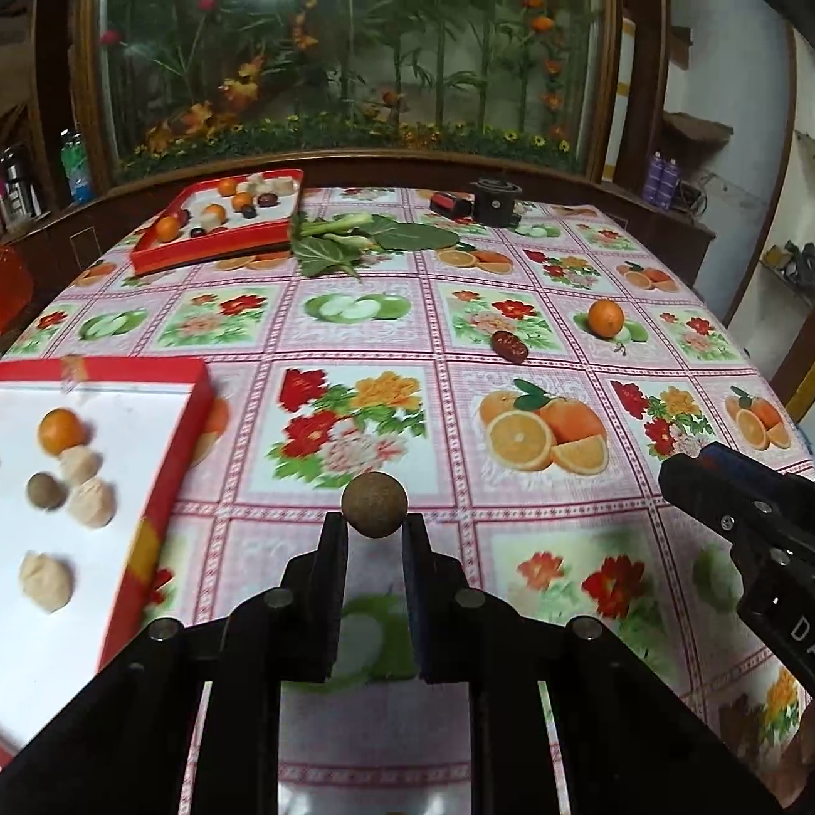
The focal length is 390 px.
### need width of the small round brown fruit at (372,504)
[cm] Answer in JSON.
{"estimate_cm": 2.1}

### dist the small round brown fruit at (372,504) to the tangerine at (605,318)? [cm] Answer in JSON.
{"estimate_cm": 28.4}

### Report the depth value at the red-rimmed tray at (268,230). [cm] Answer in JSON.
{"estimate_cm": 36.6}

